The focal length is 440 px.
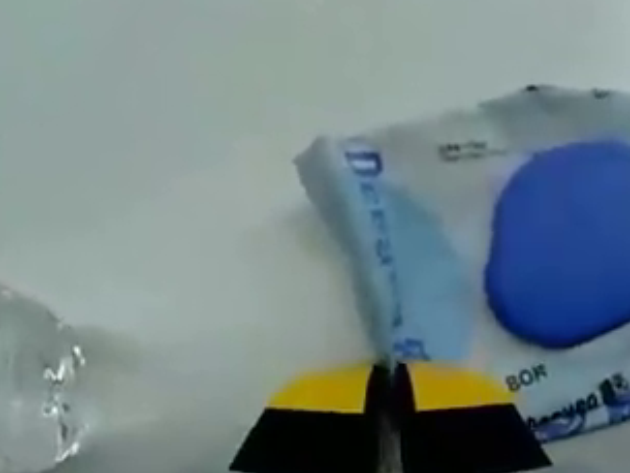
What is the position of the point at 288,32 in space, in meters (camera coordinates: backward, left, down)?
(-0.195, 0.015, -0.097)

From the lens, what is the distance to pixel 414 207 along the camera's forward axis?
5.47 inches

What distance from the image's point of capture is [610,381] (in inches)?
4.67

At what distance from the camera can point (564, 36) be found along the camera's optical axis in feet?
0.627

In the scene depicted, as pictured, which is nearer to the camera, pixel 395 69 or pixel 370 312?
pixel 370 312

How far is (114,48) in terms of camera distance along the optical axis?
19.8cm

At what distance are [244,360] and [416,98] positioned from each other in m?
0.125

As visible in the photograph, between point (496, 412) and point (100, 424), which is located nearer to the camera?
point (496, 412)

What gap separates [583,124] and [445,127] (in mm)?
63

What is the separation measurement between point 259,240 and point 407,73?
0.325ft

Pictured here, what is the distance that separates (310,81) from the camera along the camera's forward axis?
0.597 ft

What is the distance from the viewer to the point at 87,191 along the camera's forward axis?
0.166m

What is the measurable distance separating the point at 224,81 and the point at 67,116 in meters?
0.082

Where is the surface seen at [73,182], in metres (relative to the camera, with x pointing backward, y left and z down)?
(-0.168, 0.105, -0.019)

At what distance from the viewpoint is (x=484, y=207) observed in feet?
0.459

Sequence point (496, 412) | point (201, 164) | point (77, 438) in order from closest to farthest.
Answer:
1. point (496, 412)
2. point (77, 438)
3. point (201, 164)

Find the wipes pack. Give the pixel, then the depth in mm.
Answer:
(562, 261), 131 mm

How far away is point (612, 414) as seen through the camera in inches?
4.51
